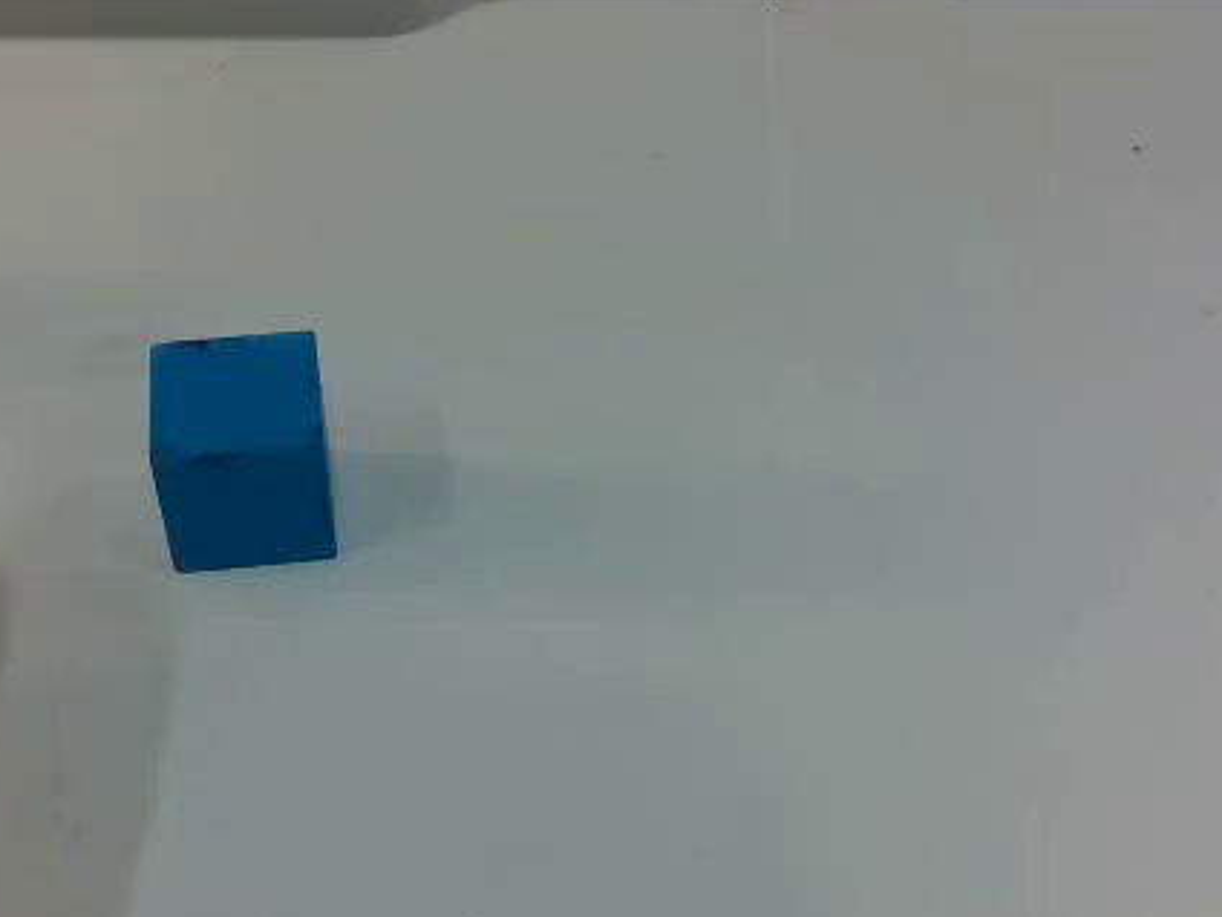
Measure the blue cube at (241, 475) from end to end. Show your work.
Physical size: about 6.7 cm
Edge pixels: (229, 339), (249, 566)
Size in pixels = sqrt((249 - 229)^2 + (566 - 339)^2) = 228 px
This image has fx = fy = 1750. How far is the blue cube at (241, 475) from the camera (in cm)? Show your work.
Depth = focal length * physical size / size in pixels = 1750 * 6.7 / 228 = 51.4 cm
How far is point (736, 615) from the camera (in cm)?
51.1
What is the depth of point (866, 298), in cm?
60.1
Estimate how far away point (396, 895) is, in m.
0.454
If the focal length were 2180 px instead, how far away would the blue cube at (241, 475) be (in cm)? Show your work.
Depth = focal length * physical size / size in pixels = 2180 * 6.7 / 228 = 64.1 cm
